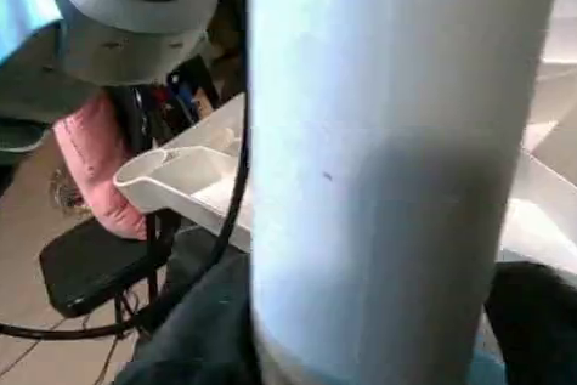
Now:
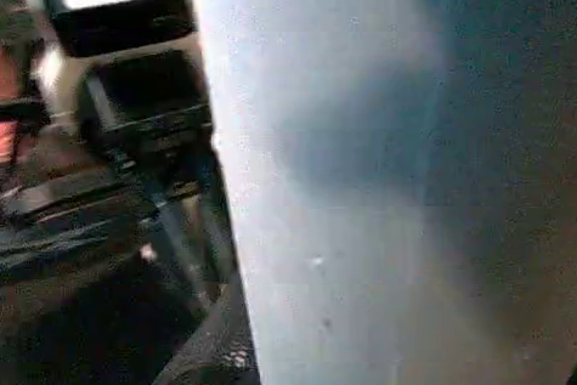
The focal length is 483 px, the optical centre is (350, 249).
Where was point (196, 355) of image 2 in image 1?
on the gripper
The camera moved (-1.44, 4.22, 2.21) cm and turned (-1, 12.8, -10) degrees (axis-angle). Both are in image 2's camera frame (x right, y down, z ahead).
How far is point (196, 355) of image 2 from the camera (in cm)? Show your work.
Same point in image 1: it moves with the camera, so can't triangulate
Depth ≈ 7.3 cm
